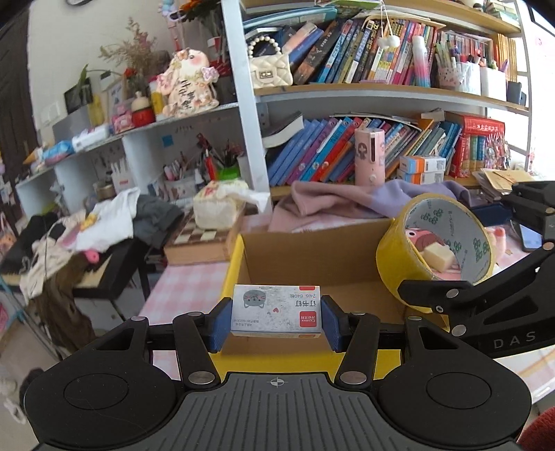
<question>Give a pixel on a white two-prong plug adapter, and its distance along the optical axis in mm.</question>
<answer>I don't see a white two-prong plug adapter.</answer>
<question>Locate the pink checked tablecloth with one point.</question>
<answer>(183,288)</answer>
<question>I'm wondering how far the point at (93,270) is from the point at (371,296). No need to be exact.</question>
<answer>Approximately 627 mm.</answer>
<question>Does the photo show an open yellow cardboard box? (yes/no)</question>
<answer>Yes.</answer>
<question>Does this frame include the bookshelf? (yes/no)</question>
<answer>Yes.</answer>
